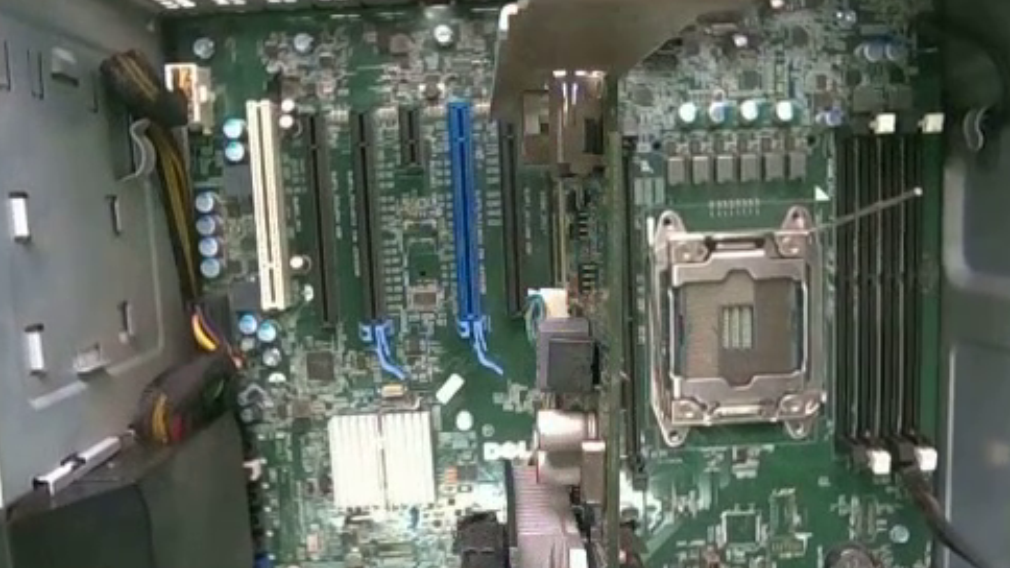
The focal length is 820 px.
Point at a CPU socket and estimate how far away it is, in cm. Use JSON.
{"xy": [737, 297], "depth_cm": 35.5}
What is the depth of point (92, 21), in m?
0.280
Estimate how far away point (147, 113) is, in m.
0.284
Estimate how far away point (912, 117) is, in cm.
33.8
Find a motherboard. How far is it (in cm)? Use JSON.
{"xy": [407, 268], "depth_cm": 35.3}
